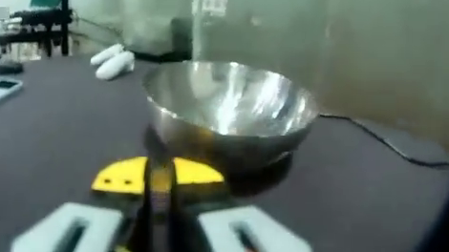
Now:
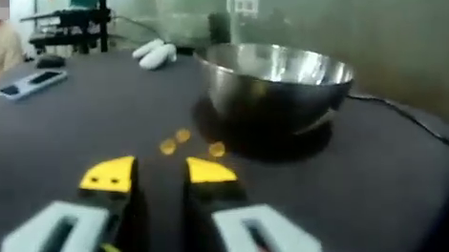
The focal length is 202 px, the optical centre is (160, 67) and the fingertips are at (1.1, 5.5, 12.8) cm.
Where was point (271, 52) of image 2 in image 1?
[229, 72]
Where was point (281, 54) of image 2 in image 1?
[239, 76]
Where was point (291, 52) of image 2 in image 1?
[250, 75]
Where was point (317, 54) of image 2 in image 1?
[279, 76]
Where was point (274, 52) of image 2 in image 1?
[232, 71]
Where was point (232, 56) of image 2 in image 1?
[185, 77]
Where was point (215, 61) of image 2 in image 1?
[166, 85]
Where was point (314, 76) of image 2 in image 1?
[272, 105]
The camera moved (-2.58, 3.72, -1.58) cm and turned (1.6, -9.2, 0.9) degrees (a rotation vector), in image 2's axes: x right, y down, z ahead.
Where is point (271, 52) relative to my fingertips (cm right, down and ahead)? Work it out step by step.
Match in image 1: (229, 72)
Lens distortion: too large to triangulate
Estimated depth ~ 27.9 cm
Right of the camera ~ 17.4 cm
Down from the camera ~ -2.4 cm
From the fingertips = (right, down, depth) - fingertips = (17.4, -2.4, 27.9) - (1.1, 5.5, 12.8) = (16.3, -7.9, 15.1) cm
Between the fingers? no
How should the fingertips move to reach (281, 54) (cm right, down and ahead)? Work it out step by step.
Match in image 1: (239, 76)
Lens distortion: too large to triangulate
Estimated depth ~ 26.9 cm
Right of the camera ~ 18.6 cm
Down from the camera ~ -1.9 cm
From the fingertips = (right, down, depth) - fingertips = (18.6, -1.9, 26.9) - (1.1, 5.5, 12.8) = (17.5, -7.4, 14.1) cm
Between the fingers? no
